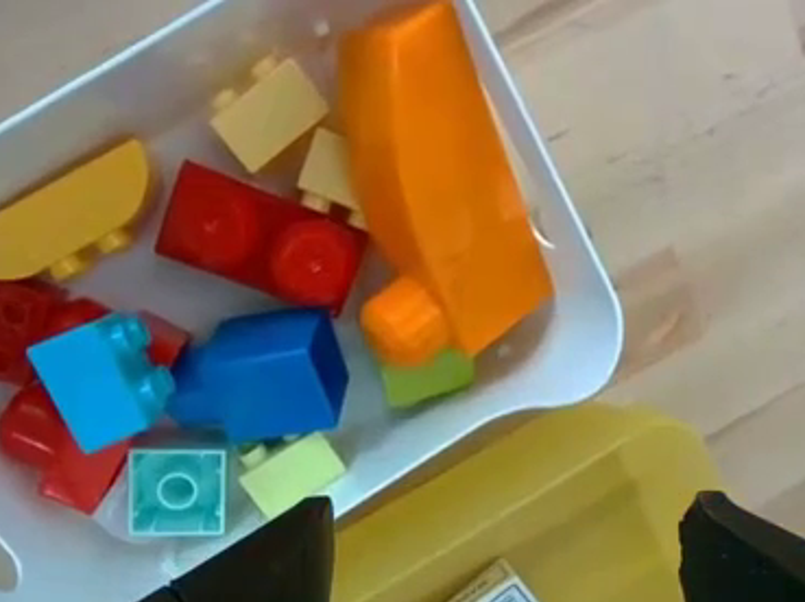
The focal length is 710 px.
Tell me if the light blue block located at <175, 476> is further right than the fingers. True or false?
false
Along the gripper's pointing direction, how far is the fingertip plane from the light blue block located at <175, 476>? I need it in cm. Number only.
11.9
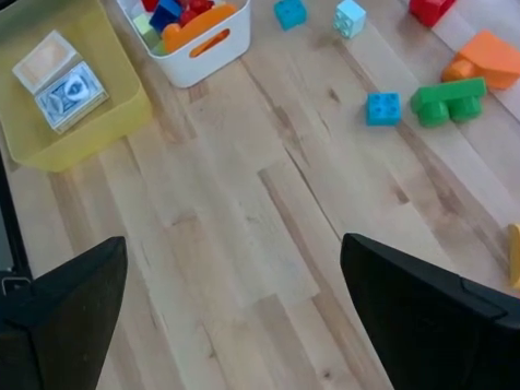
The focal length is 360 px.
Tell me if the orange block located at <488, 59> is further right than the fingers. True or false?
true
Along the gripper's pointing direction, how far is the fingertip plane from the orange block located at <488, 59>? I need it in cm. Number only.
30.7
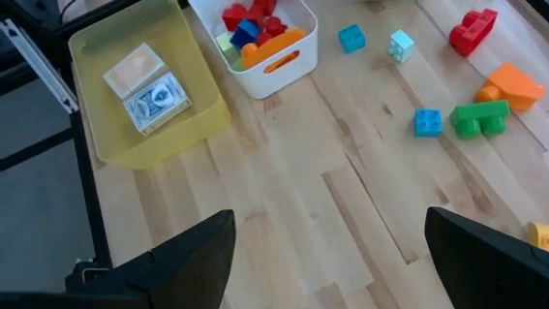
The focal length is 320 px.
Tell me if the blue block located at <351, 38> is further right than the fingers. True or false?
true
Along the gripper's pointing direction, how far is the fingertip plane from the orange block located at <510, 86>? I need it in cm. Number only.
32.4
